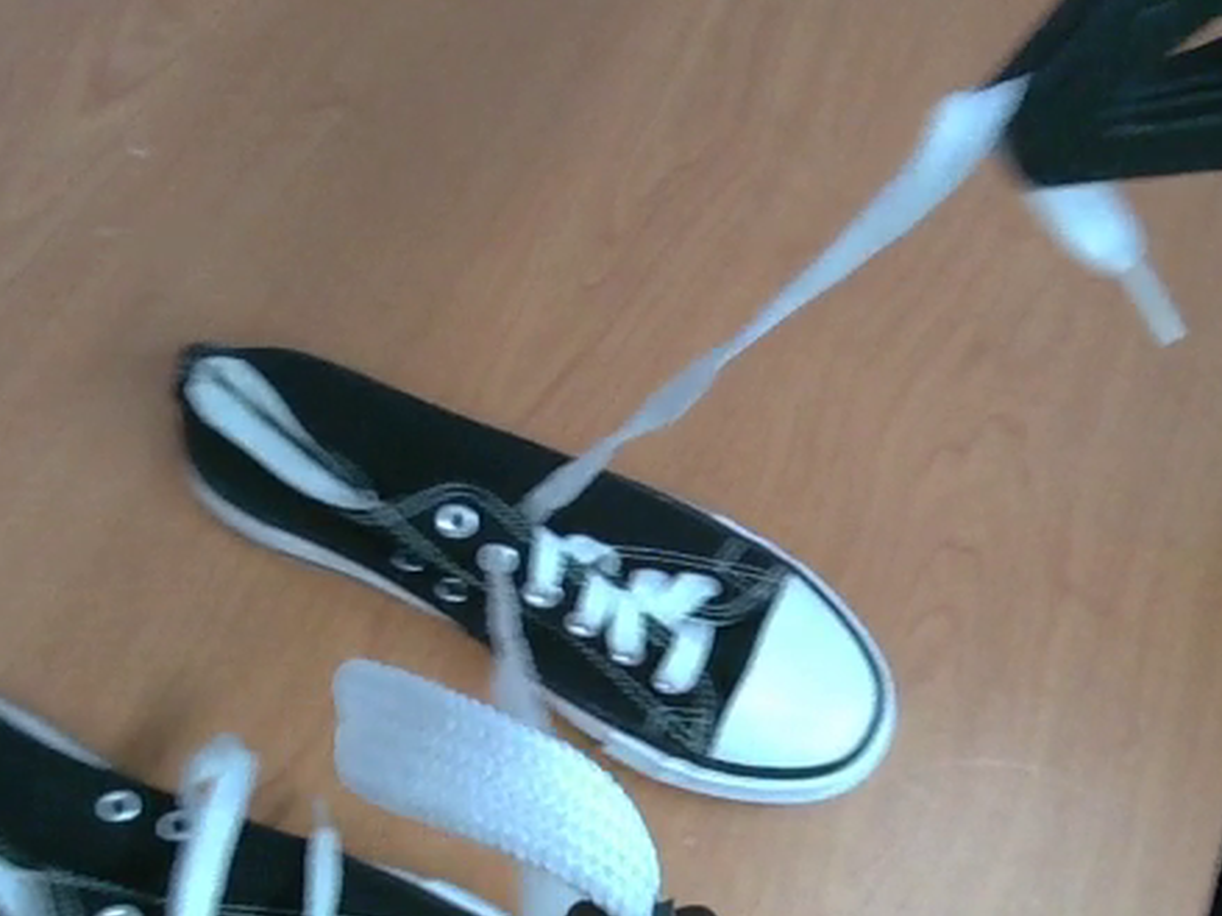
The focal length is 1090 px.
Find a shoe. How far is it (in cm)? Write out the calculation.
Pixel: (686, 641)
Edge pixels: (179, 394), (886, 748)
Apparent size = sqrt((886 - 179)**2 + (748 - 394)**2) = 791 px
Actual size ~ 24.6 cm
Depth = focal length * actual size / apparent size = 1090 * 24.6 / 791 = 33.9 cm
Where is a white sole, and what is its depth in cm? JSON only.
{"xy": [636, 753], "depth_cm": 35.2}
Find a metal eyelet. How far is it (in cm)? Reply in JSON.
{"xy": [118, 806], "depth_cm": 30.8}
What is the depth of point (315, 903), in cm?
29.8
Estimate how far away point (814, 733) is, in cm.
34.8
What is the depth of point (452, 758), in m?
0.095
